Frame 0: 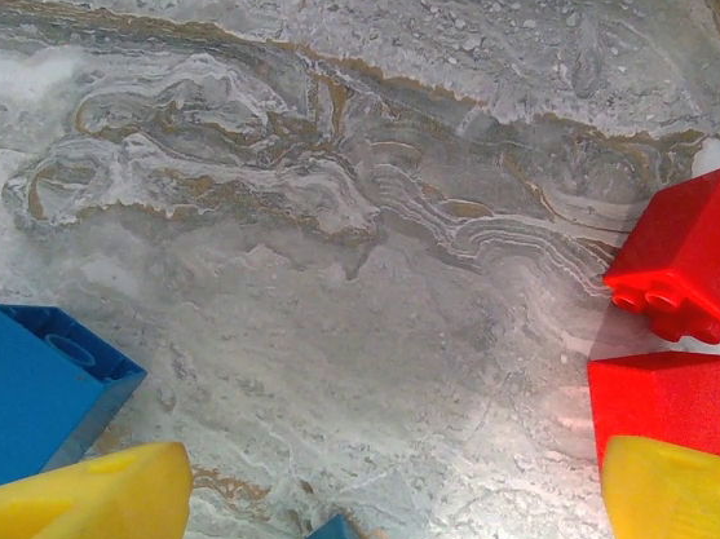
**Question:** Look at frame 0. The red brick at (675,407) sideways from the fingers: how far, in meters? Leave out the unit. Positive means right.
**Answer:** +0.075

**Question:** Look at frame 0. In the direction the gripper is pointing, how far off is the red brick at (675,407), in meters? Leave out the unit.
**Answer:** 0.037

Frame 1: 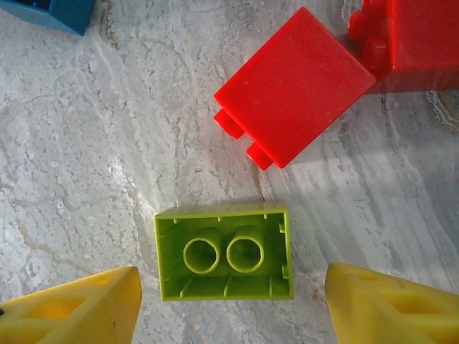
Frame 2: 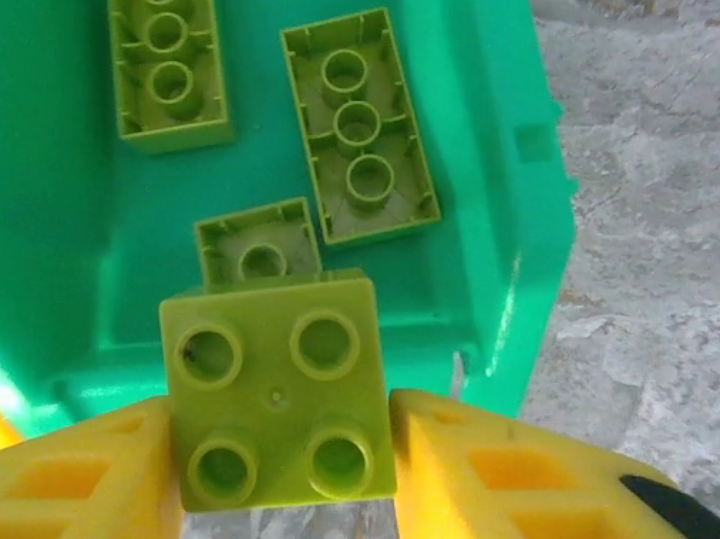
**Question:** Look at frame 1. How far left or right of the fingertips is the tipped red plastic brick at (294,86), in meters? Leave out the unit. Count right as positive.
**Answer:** +0.018

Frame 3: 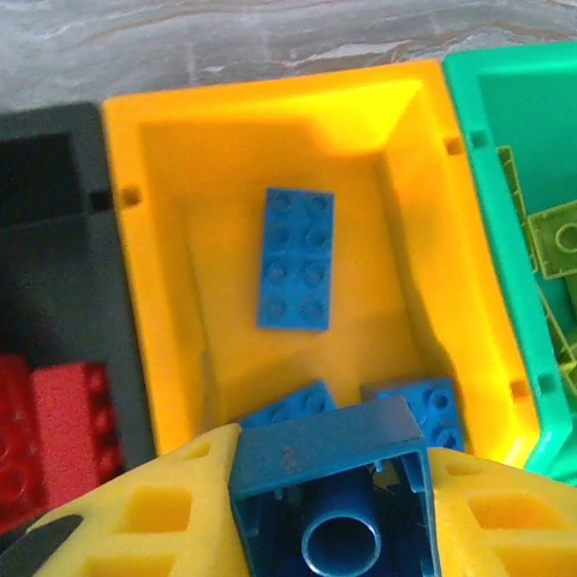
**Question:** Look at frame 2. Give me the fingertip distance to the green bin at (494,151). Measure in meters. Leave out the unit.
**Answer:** 0.059

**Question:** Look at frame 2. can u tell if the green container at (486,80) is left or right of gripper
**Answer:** right

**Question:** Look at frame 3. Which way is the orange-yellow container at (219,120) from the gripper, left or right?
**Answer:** left

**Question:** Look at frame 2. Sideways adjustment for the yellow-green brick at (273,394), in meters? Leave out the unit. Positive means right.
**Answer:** -0.002

